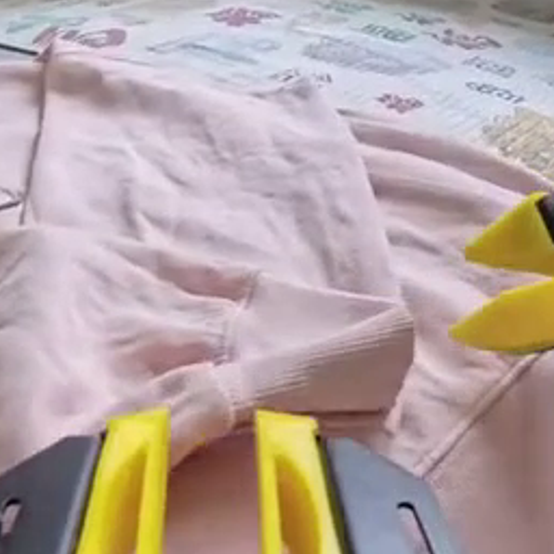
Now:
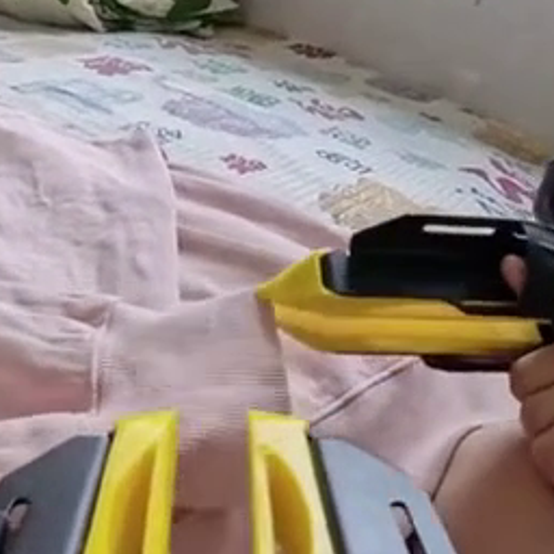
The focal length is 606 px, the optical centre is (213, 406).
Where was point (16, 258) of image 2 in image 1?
[214, 216]
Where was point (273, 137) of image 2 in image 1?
[420, 73]
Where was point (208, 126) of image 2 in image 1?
[354, 67]
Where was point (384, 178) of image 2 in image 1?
[538, 106]
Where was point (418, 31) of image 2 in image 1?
out of view
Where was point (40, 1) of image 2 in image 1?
out of view
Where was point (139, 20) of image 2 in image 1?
out of view
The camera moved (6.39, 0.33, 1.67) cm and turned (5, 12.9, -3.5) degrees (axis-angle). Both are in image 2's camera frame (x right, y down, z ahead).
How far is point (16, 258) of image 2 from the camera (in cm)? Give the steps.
In image 1: (214, 216)
Lens distortion: too large to triangulate
Depth ≈ 50.8 cm
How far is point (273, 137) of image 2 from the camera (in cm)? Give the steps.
In image 1: (420, 73)
Lens distortion: too large to triangulate
Depth ≈ 101.8 cm
